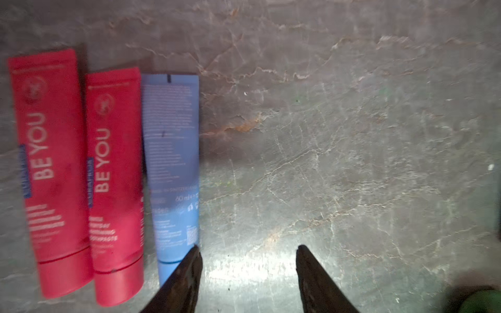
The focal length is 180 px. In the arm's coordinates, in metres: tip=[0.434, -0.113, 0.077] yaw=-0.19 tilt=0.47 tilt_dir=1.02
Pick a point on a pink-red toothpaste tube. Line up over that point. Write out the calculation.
Pink-red toothpaste tube: pixel (44, 76)
Going straight down, the gripper lands at: (236, 213)
Offset right in the picture ≈ -0.131 m
Offset up in the picture ≈ 0.101 m
Picture right, in the arm's axes = (cos(yaw), sin(yaw)) = (cos(-0.19), sin(-0.19)) = (0.982, -0.189)
Picture up, in the arm's axes = (-sin(yaw), cos(yaw)) = (0.189, 0.982)
Move = offset right × picture right + offset up × picture up = -0.131 × (0.982, -0.189) + 0.101 × (0.189, 0.982) = (-0.110, 0.124) m
Target = tip + move = (0.434, -0.113) + (-0.110, 0.124) = (0.324, 0.011) m
Distance to move = √((-0.110)² + 0.124²) = 0.166 m
Lined up before moving (within 0.02 m)? 0.166 ≥ 0.02, so no
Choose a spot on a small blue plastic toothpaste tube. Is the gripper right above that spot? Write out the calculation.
Small blue plastic toothpaste tube: pixel (169, 91)
Going straight down, the gripper lands at: (236, 213)
Offset right in the picture ≈ -0.053 m
Offset up in the picture ≈ 0.096 m
Picture right, in the arm's axes = (cos(yaw), sin(yaw)) = (cos(-0.19), sin(-0.19)) = (0.982, -0.189)
Picture up, in the arm's axes = (-sin(yaw), cos(yaw)) = (0.189, 0.982)
Move = offset right × picture right + offset up × picture up = -0.053 × (0.982, -0.189) + 0.096 × (0.189, 0.982) = (-0.034, 0.104) m
Target = tip + move = (0.434, -0.113) + (-0.034, 0.104) = (0.400, -0.009) m
Distance to move = √((-0.034)² + 0.104²) = 0.109 m
Lined up (within 0.02 m)? 0.109 ≥ 0.02, so no
